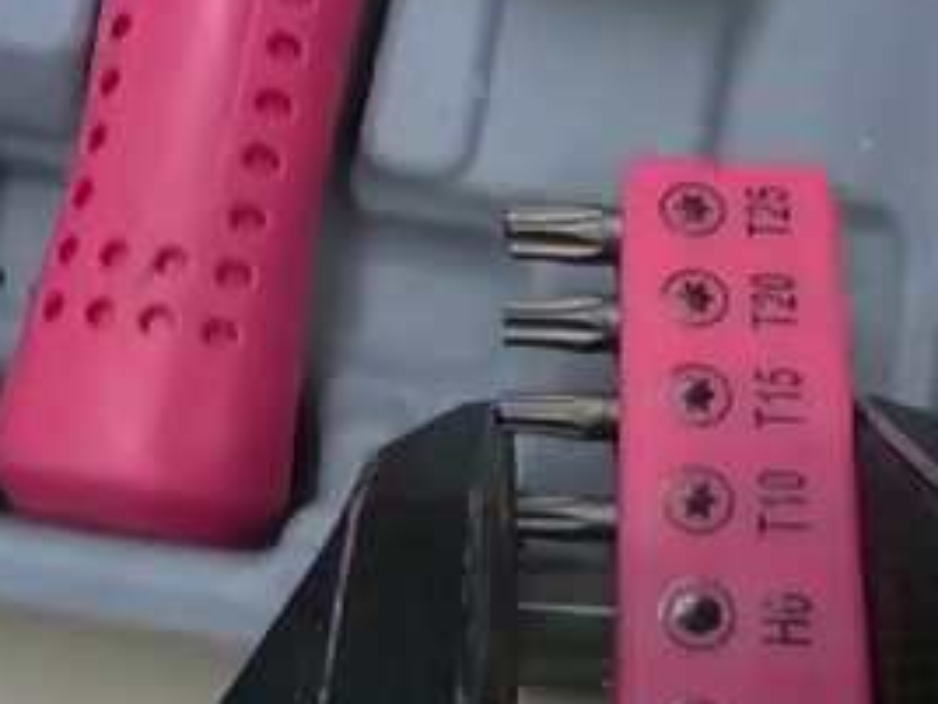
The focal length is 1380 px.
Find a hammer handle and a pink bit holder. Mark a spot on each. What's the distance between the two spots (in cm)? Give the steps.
Hammer handle: at (236, 5), depth ≈ 10.7 cm
Pink bit holder: at (736, 527), depth ≈ 8.8 cm
Offset across the image ≈ 5.3 cm
Depth offset = 10.7 − 8.8 = 1.9 cm
Straight-line distance = √(offset across the image² + depth offset²) = √(5.3² + 1.9²) = 5.6 cm
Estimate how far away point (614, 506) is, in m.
0.093
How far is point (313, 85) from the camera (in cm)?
10.9
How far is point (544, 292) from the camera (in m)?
0.118
